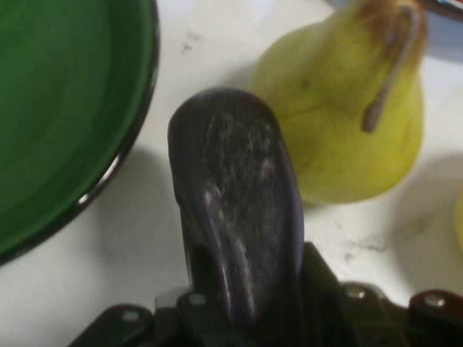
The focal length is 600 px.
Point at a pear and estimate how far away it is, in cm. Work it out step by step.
Position in the image: (338, 80)
Opposite edges: (322, 22), (400, 179)
Apparent size = √((400 - 322)² + (179 - 22)²) = 175 px
Actual size ≈ 6.7 cm
Depth = focal length · actual size / apparent size = 600 · 6.7 / 175 = 23.0 cm
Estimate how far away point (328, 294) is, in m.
0.144
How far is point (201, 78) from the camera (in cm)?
29.0
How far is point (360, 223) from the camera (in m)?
0.278
